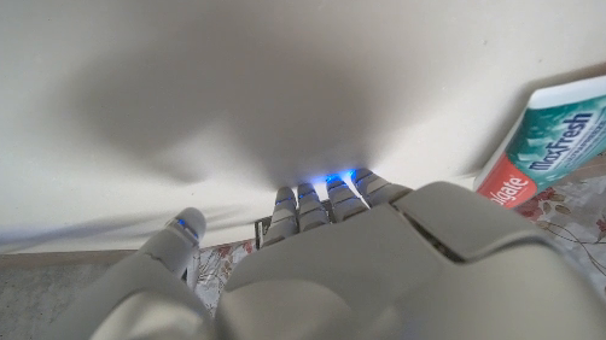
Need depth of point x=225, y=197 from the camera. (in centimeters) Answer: Roughly 20.7 centimeters.
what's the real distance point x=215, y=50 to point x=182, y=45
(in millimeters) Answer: ~7 millimeters
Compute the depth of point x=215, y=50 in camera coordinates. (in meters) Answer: Estimated at 0.063 meters.
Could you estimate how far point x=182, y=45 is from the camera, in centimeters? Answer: The depth is 6.0 centimeters.
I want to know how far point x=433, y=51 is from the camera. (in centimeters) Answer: Estimated at 7.4 centimeters.
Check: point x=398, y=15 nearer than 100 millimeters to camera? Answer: yes
